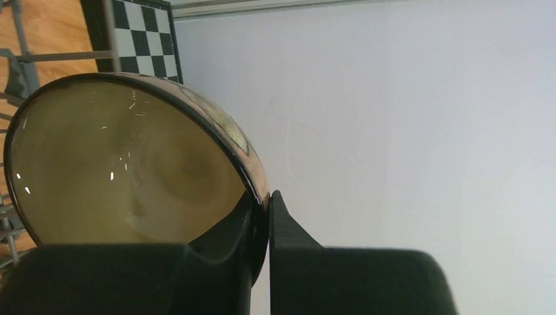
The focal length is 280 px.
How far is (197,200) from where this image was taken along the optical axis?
0.173 metres

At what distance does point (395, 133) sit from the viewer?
20.19 inches

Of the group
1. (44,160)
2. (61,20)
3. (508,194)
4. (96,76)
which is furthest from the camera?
(508,194)

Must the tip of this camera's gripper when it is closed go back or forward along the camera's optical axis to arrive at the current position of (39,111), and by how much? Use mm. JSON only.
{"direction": "back", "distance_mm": 19}

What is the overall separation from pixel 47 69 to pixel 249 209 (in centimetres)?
35.0

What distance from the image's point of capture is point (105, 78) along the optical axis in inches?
4.54

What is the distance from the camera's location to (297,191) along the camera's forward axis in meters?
0.559

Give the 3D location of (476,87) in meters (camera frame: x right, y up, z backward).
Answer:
(0.344, 0.116, -0.476)

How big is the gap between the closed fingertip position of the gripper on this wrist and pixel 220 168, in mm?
31

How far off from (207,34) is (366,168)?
1.361 ft

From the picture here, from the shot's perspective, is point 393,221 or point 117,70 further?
point 393,221

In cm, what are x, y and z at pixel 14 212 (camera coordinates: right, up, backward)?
(-24.8, -5.4, -26.5)

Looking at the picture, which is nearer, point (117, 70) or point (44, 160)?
point (44, 160)

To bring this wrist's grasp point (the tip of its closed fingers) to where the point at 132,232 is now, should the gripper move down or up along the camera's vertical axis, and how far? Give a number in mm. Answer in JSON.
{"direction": "down", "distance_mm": 27}

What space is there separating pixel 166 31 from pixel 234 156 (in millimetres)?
463

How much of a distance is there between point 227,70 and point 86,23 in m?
0.255

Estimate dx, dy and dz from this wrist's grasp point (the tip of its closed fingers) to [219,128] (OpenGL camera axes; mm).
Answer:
(-17, 31, 34)

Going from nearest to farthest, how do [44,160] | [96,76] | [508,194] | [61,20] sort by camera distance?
[96,76]
[44,160]
[61,20]
[508,194]

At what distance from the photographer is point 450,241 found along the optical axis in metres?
0.505

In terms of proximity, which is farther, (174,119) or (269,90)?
(269,90)

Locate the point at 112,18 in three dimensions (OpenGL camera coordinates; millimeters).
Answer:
(-214, 181, -367)

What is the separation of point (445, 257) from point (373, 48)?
0.403 metres

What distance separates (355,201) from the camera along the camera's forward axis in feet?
1.762

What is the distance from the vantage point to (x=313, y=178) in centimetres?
55.1

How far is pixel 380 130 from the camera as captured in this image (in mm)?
518

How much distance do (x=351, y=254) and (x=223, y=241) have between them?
5.3 cm

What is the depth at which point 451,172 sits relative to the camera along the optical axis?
49.6cm
